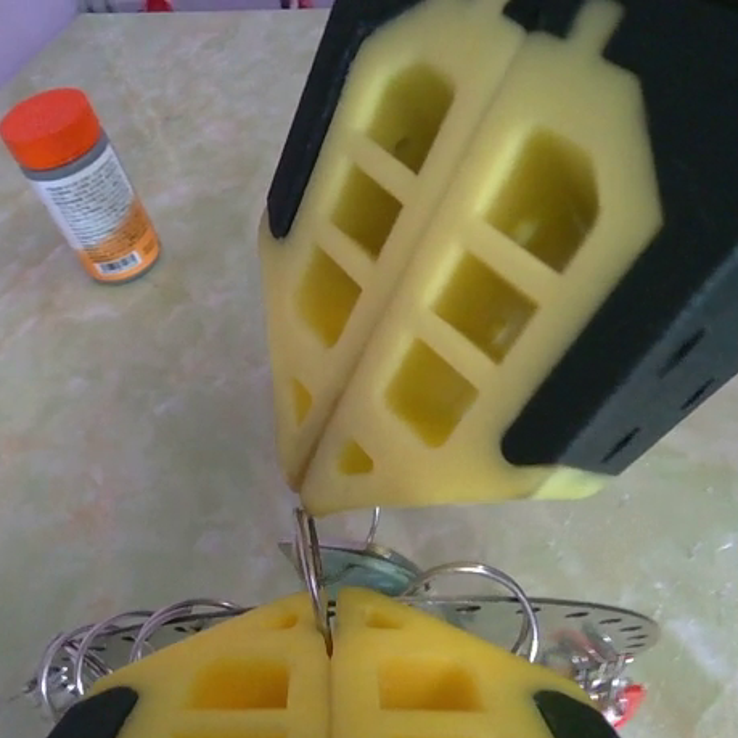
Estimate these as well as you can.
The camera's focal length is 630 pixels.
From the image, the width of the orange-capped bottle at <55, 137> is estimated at 4.9 cm.
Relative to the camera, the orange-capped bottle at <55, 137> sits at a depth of 33.3 cm.
